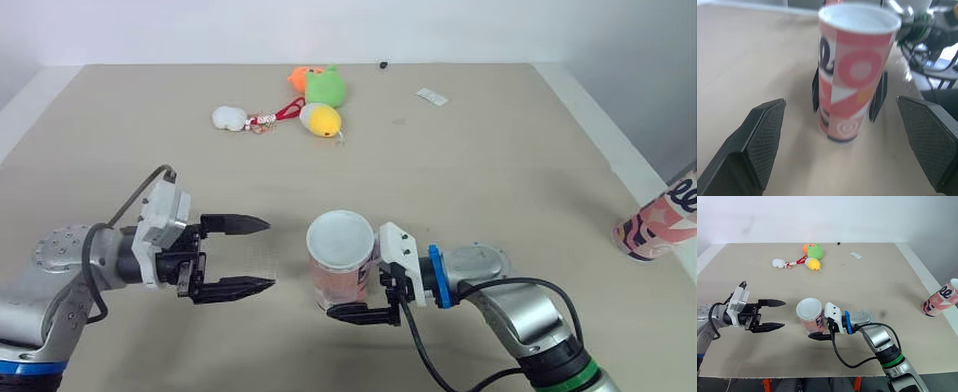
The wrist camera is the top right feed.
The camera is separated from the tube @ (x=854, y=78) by 6 in.
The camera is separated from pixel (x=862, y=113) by 7 in.
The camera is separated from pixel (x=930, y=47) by 14 in.
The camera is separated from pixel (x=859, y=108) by 7 in.
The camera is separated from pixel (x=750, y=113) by 3 in.
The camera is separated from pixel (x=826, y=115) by 8 in.
